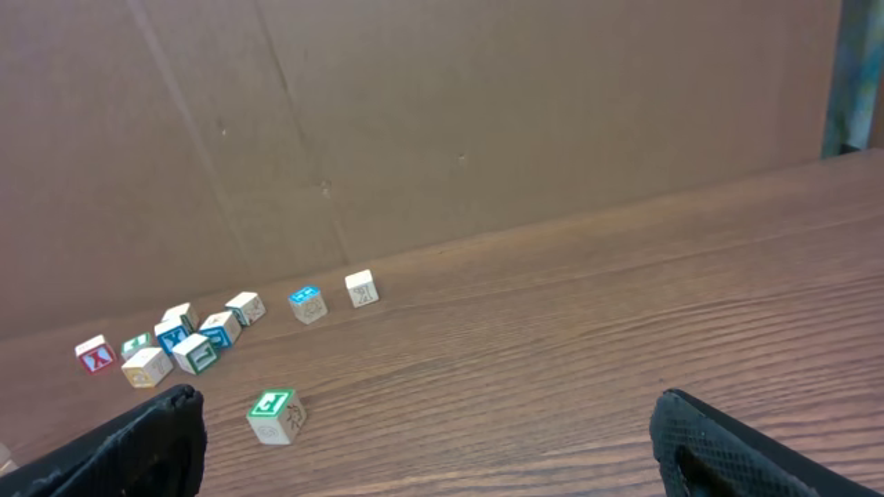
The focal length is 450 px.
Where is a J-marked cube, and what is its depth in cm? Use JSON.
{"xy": [278, 414], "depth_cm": 34.6}
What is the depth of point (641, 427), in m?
0.293
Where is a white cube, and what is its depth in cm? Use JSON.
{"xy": [361, 282], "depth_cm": 51.6}
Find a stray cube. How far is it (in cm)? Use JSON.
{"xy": [195, 354], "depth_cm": 47.5}
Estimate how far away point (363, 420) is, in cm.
36.1
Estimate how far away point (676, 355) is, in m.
0.342
